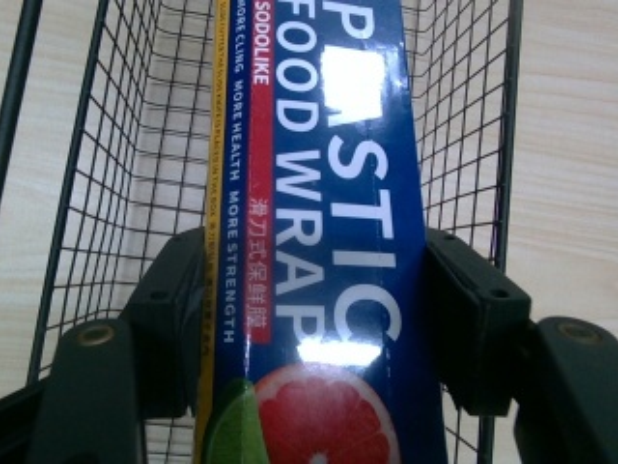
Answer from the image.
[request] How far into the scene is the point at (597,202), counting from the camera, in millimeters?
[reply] 255 mm
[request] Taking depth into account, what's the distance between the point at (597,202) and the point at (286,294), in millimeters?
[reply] 244 mm
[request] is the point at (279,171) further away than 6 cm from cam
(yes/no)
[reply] yes
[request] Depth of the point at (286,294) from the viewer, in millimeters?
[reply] 82 mm
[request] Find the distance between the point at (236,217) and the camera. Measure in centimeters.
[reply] 8.5 cm
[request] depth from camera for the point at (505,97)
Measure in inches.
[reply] 6.3 in
